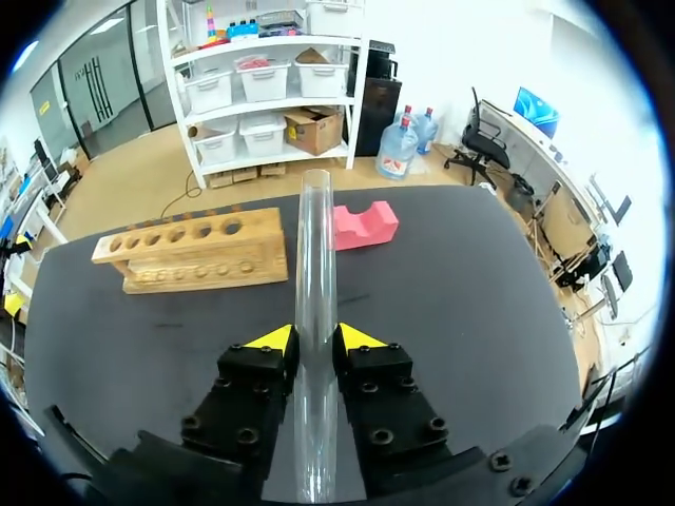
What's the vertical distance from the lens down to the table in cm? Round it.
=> It's 23 cm up.
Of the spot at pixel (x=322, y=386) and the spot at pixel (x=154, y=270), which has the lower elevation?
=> It's the spot at pixel (x=154, y=270).
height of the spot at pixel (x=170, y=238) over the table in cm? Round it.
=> Its height is 8 cm.
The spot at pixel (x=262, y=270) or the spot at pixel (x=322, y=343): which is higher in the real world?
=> It's the spot at pixel (x=322, y=343).
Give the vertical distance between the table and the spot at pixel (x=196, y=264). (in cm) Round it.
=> It's 2 cm up.
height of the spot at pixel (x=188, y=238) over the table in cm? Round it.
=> Its height is 8 cm.
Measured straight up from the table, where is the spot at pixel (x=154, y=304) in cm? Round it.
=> It's 0 cm up.
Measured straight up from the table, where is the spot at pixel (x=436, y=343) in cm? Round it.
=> It's 0 cm up.
